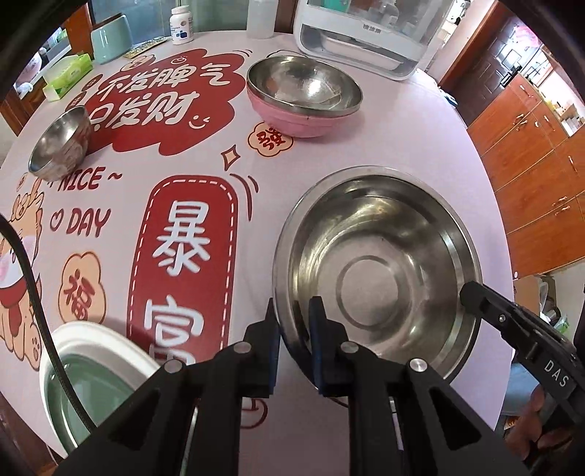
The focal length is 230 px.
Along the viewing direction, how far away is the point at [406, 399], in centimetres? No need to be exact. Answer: 6 cm
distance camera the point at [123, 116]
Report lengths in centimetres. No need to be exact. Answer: 21 cm
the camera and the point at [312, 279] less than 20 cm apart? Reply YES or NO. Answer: YES
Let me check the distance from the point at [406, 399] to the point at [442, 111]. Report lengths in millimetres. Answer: 535 mm
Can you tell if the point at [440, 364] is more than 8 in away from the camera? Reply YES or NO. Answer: NO
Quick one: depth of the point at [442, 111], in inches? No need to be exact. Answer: 13 in
